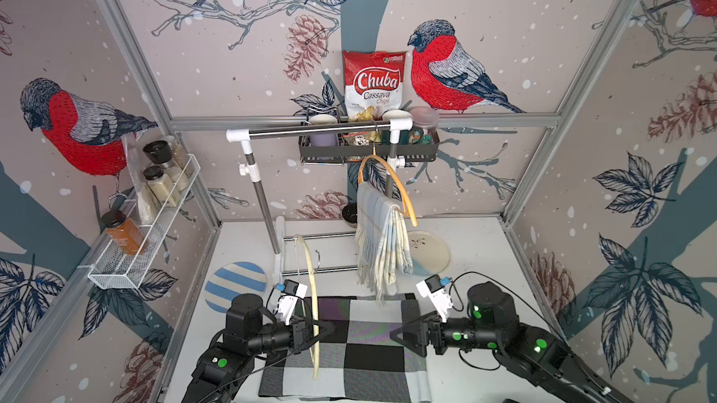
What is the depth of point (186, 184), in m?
0.877
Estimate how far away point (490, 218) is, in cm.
124.3
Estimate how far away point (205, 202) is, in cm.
117.5
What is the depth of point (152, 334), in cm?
88.2
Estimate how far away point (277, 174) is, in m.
1.142
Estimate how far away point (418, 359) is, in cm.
85.4
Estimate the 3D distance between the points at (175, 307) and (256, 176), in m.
0.538
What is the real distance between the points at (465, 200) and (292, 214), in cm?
70.8
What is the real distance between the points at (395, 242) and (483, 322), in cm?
29.7
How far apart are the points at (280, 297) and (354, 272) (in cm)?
42.4
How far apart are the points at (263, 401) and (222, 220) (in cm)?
74.2
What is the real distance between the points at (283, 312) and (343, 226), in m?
0.596
